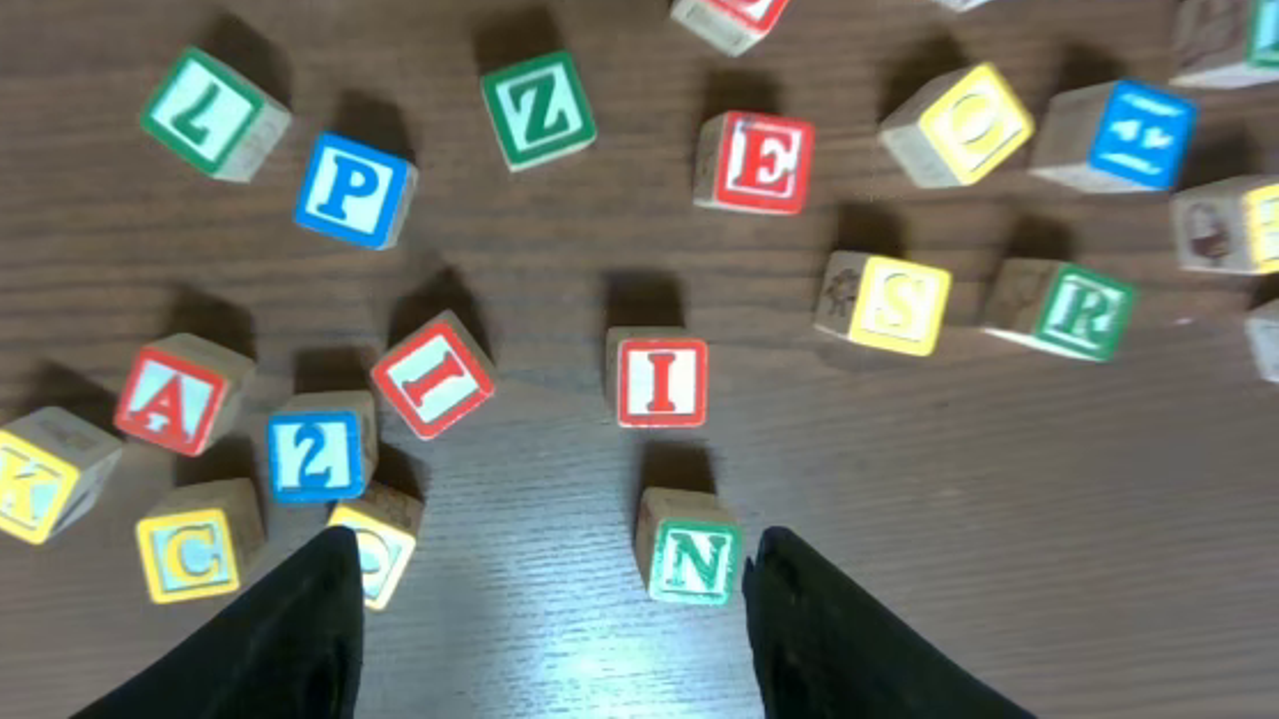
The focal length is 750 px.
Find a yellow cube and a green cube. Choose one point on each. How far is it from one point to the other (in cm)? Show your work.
Yellow cube: at (200, 536), depth ≈ 24.7 cm
Green cube: at (536, 99), depth ≈ 23.7 cm
Offset in the image plane ≈ 18.1 cm
Depth offset = 24.7 - 23.7 = 1.0 cm
Distance = √(offset in the image plane² + depth offset²) = √(18.1² + 1.0²) = 18.1 cm
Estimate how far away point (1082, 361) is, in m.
0.29
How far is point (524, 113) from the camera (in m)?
0.24
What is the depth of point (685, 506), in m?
0.27
